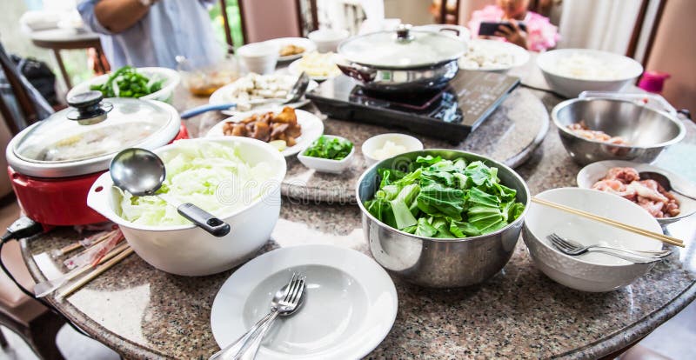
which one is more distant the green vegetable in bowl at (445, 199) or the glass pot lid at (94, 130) It's the glass pot lid.
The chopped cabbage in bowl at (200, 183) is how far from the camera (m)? Around 0.719 m.
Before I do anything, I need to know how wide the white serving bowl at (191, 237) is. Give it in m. The white serving bowl at (191, 237): about 0.210 m.
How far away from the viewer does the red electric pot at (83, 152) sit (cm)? I'd estimate 77.7 cm.
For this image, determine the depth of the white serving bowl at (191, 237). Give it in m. Its depth is about 0.615 m.
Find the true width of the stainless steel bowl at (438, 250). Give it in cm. Maybe 19.9 cm.
